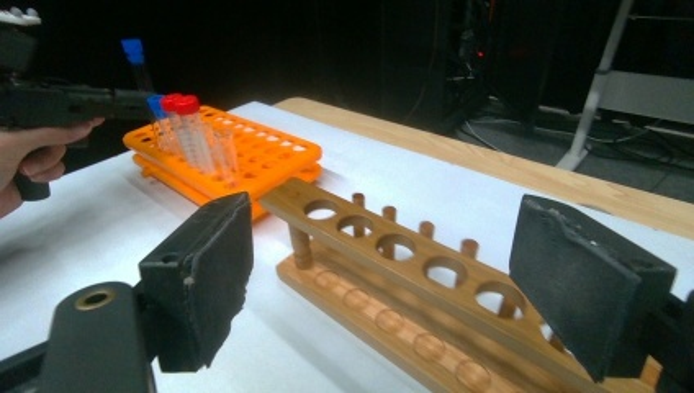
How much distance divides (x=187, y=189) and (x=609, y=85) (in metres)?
1.611

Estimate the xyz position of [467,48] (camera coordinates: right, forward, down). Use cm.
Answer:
(64.5, 188.9, -78.7)

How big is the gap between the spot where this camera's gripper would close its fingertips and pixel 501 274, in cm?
10.2

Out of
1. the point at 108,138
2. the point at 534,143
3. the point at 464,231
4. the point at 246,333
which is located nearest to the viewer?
the point at 246,333

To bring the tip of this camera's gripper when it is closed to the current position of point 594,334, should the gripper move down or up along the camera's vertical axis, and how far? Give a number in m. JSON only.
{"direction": "down", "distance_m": 0.021}

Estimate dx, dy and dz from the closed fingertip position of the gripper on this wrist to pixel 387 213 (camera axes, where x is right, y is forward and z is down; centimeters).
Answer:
(2.0, 13.6, 0.6)

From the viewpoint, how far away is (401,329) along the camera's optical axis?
0.236 m

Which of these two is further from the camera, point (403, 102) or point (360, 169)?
point (403, 102)

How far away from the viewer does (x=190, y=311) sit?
64mm

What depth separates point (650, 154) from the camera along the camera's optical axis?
61.40 inches

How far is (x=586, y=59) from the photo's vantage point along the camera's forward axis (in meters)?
1.774

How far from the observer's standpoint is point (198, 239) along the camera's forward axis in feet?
0.231

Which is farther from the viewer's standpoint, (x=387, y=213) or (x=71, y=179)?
(x=71, y=179)

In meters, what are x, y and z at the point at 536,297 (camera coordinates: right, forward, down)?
(0.048, 0.089, 0.026)

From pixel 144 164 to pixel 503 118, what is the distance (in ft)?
6.391

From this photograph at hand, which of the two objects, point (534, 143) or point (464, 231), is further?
point (534, 143)

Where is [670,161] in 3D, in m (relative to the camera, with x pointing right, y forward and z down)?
(1.377, 1.502, -0.147)

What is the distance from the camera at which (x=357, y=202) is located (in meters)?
0.266

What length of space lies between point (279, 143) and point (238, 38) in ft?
3.769

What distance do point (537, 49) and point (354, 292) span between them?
159.9cm

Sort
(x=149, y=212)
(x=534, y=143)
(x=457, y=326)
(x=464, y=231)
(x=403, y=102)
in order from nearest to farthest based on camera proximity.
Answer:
(x=457, y=326), (x=464, y=231), (x=149, y=212), (x=403, y=102), (x=534, y=143)

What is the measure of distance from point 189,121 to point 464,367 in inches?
11.59

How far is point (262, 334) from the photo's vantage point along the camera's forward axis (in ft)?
0.845

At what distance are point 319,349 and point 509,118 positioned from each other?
2.017 m

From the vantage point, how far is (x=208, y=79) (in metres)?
1.302

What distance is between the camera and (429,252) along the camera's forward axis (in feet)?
0.640

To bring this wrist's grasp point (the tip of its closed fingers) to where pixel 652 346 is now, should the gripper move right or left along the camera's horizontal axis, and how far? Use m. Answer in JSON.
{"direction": "right", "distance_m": 0.046}
